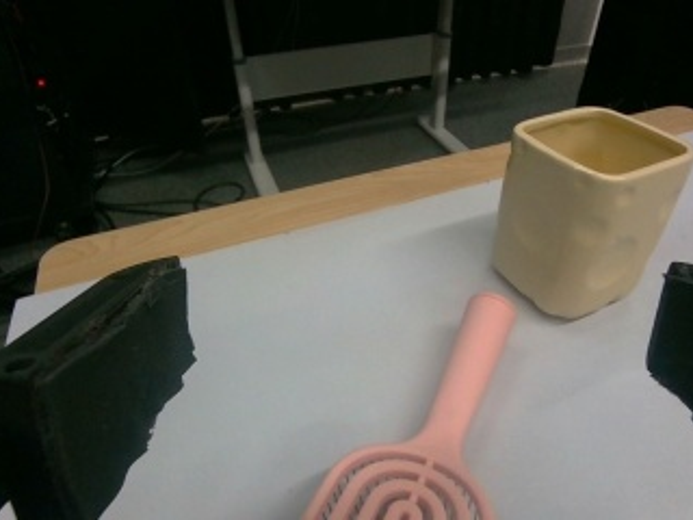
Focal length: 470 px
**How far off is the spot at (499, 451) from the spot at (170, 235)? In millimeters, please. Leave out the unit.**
331

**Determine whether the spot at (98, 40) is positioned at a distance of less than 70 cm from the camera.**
No.

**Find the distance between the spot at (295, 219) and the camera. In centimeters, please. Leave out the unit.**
44

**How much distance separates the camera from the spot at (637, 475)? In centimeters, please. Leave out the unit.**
22

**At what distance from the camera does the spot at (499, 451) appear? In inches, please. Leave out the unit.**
9

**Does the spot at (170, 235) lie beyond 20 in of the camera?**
No.

